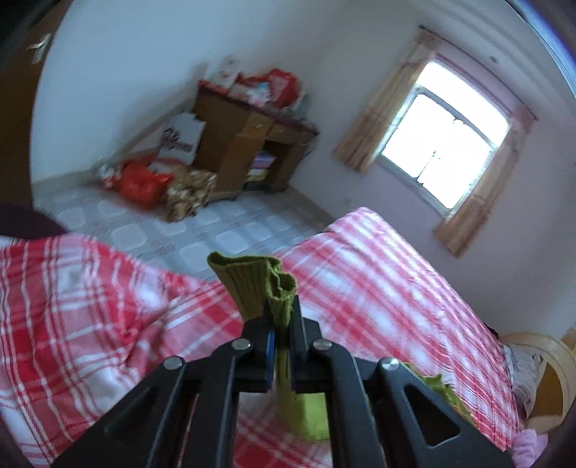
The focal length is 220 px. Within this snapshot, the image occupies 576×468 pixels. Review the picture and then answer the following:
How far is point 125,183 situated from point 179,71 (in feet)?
2.731

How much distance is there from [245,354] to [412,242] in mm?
2219

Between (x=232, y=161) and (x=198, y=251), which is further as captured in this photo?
(x=232, y=161)

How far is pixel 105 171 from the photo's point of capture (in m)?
1.005

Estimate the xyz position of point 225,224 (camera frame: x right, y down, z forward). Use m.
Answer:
(-0.369, -0.138, 1.433)

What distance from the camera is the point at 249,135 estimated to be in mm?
1302

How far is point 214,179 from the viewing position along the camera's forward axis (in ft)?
4.341

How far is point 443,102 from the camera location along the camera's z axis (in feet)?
4.471

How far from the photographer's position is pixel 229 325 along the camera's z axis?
270 millimetres

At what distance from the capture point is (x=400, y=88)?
142.3cm

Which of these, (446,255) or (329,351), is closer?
(329,351)

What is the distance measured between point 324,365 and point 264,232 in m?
1.536

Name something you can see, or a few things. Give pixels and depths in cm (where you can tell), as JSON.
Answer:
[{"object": "red-and-white checked bedspread", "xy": [90, 306]}, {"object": "wooden cabinet", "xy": [248, 144], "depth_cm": 136.8}]

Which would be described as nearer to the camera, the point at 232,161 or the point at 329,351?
the point at 329,351

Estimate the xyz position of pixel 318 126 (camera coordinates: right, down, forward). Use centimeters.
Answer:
(38.5, -122.3, 201.1)

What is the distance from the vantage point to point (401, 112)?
5.079ft

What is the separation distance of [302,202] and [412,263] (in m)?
1.543

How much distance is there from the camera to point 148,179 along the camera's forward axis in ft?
3.601
